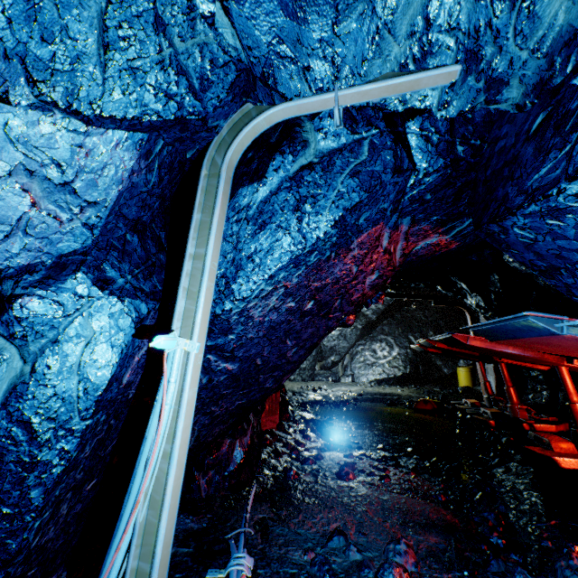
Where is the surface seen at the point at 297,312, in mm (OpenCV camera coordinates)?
(81, 226, 2734)

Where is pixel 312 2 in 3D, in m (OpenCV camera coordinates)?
(0.12, -1.55, 1.56)

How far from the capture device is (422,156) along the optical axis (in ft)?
7.59

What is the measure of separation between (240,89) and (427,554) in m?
4.42

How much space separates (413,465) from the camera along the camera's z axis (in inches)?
209

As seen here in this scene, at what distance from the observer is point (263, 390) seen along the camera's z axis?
3.41 metres

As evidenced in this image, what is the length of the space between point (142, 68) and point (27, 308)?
4.96 feet

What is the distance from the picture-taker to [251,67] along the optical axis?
6.05ft

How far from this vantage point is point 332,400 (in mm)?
12266

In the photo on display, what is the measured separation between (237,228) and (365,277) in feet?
4.59

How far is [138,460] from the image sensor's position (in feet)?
5.65

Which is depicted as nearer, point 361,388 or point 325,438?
point 325,438

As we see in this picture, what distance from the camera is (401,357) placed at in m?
16.5

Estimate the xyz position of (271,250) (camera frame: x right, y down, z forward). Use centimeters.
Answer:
(-13, -29, 217)

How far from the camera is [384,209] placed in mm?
2383

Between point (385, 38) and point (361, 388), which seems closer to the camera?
point (385, 38)

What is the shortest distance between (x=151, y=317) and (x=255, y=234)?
1.03 m

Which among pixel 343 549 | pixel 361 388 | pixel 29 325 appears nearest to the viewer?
pixel 29 325

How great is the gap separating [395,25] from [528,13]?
638 millimetres

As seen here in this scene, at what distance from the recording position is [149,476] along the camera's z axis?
67.6 inches

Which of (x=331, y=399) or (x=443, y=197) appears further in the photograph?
(x=331, y=399)

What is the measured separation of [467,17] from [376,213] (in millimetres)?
1193

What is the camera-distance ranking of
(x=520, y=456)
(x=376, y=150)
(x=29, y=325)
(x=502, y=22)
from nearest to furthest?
(x=502, y=22)
(x=29, y=325)
(x=376, y=150)
(x=520, y=456)
